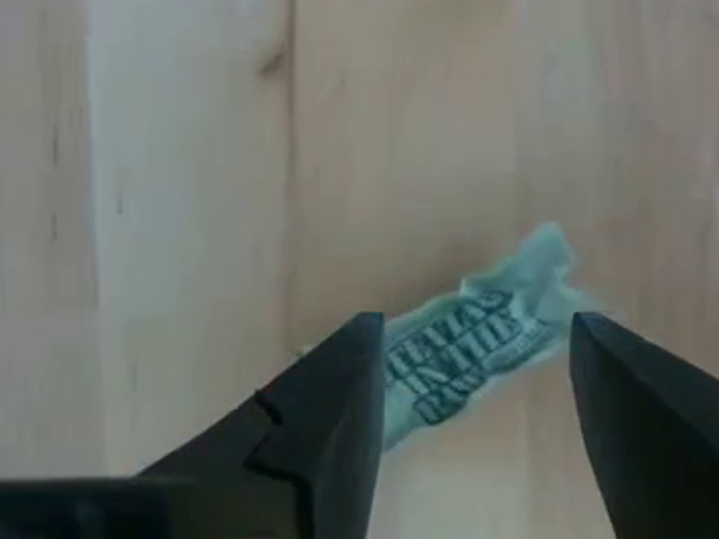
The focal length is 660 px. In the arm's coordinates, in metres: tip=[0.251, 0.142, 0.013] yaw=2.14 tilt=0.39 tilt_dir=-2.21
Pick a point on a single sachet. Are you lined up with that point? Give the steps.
Single sachet: at (474, 345)
Going straight down, the gripper lands at: (495, 338)
Error right in the picture ≈ -0.003 m
Error up in the picture ≈ -0.001 m
Picture right, in the arm's axes = (cos(yaw), sin(yaw)) = (cos(2.14), sin(2.14)) = (-0.539, 0.842)
Picture up, in the arm's axes = (-sin(yaw), cos(yaw)) = (-0.842, -0.539)
Move = error right · picture right + error up · picture up = -0.003 · (-0.539, 0.842) + (-0.001) · (-0.842, -0.539) = (0.002, -0.002) m
Goal = tip + move = (0.251, 0.142) + (0.002, -0.002) = (0.253, 0.140) m
Length of the move = √(0.002² + (-0.002)²) = 0.003 m
Lined up (within 0.02 m)? 0.003 < 0.02, so yes
